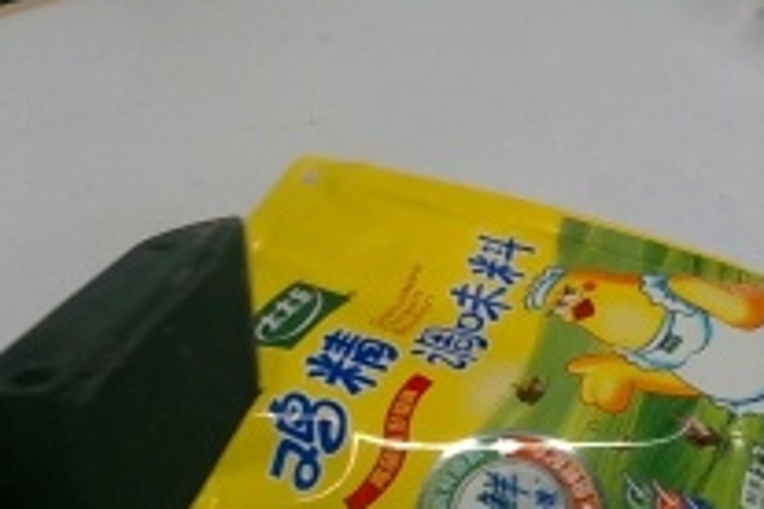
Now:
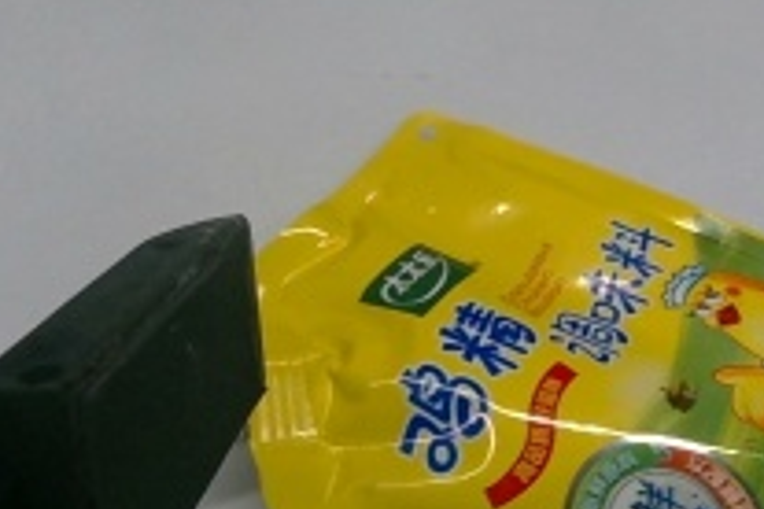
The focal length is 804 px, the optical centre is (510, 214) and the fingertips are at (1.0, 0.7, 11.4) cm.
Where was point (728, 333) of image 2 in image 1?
[582, 326]
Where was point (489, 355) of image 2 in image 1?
[351, 377]
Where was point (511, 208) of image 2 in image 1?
[385, 236]
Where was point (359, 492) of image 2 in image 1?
out of view
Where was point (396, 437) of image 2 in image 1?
[267, 462]
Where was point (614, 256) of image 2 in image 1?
[480, 268]
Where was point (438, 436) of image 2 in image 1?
[303, 457]
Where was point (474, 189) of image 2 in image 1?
[351, 223]
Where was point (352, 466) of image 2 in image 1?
[227, 495]
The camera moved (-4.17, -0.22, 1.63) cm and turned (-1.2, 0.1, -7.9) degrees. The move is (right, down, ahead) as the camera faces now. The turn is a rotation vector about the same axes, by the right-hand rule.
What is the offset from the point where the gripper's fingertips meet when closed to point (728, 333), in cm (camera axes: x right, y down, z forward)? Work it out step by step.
Match in image 1: (582, 326)
Lens distortion: small
Without the rotation = (582, 326) rotated by (1.2, -0.1, 7.9) degrees = (566, 318)
Disparity in x = 566 - 728 = -162 px
Pixels from centre = 566 - 510 = 56 px
Depth = (focal length * move right - pixels from centre * move ahead) / disparity = (804 * (-4.17) - 56 * 1.63) / (-162) = (-3352.68 - 91.28) / (-162) = -3443.96 / (-162) = 21.3 cm
Right of the camera = (x - centre x) * depth / focal length = (728 - 510) * 21.3 / 804 = 5.8 cm
Down from the camera = (y - centre y) * depth / focal length = (333 - 214) * 21.3 / 804 = 3.2 cm
From the fingertips = (right, down, depth) - fingertips = (5.8, 3.2, 21.3) - (1.0, 0.7, 11.4) = (4.8, 2.5, 9.9) cm
Between the fingers? no
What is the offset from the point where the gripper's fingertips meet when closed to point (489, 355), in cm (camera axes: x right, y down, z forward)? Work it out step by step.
Match in image 1: (351, 377)
Lens distortion: small
Without the rotation = (351, 377) rotated by (1.2, -0.1, 7.9) degrees = (330, 336)
Disparity in x = 330 - 489 = -159 px
Pixels from centre = 330 - 510 = -180 px
Depth = (focal length * move right - pixels from centre * move ahead) / disparity = (804 * (-4.17) - (-180) * 1.63) / (-159) = (-3352.68 - (-293.4)) / (-159) = -3059.28 / (-159) = 19.2 cm
Right of the camera = (x - centre x) * depth / focal length = (489 - 510) * 19.2 / 804 = -0.5 cm
Down from the camera = (y - centre y) * depth / focal length = (355 - 214) * 19.2 / 804 = 3.4 cm
From the fingertips = (right, down, depth) - fingertips = (-0.5, 3.4, 19.2) - (1.0, 0.7, 11.4) = (-1.5, 2.7, 7.8) cm
Between the fingers? no
